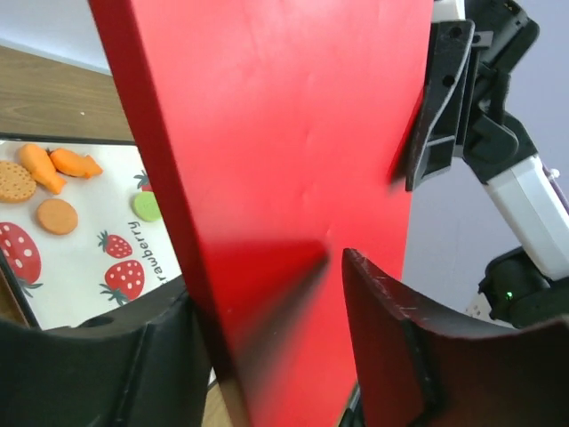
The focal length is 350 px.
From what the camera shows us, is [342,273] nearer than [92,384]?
No

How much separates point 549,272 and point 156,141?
49.1 cm

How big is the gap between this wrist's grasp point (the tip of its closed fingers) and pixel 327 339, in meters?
0.054

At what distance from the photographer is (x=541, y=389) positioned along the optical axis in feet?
0.124

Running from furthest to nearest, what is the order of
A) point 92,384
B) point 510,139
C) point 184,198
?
point 510,139 > point 184,198 > point 92,384

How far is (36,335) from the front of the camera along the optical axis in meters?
0.042

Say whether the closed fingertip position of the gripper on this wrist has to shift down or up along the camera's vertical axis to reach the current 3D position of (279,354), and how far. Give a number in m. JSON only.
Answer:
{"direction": "down", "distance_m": 0.037}

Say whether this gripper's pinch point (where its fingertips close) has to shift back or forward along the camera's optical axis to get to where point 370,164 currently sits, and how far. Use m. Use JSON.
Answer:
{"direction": "forward", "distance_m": 0.025}

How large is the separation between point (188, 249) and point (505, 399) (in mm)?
71

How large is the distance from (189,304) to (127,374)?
37 mm

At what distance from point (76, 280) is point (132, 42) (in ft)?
1.201

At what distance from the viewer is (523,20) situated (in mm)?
292

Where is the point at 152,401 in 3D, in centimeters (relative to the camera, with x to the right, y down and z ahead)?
(-2.8, 4.0, 7.2)

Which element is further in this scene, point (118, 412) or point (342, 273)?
point (342, 273)

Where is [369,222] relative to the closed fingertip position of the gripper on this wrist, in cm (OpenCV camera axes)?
(4.8, -1.1, 4.0)

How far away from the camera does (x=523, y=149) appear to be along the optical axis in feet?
1.139

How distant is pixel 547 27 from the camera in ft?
2.115

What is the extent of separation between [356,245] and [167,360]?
12.1cm

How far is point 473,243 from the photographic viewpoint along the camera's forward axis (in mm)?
829

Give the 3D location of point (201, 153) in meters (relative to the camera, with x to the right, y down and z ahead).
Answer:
(-0.019, -0.013, 0.081)

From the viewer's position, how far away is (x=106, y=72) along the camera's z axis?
0.589 metres

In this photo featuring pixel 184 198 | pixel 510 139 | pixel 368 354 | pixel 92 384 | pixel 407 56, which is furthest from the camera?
pixel 510 139

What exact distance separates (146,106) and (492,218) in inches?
35.31

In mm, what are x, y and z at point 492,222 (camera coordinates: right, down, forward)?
(485, 29, 806)

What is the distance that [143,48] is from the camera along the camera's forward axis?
0.208ft

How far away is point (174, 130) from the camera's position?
73mm

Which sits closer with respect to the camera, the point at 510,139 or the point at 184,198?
the point at 184,198
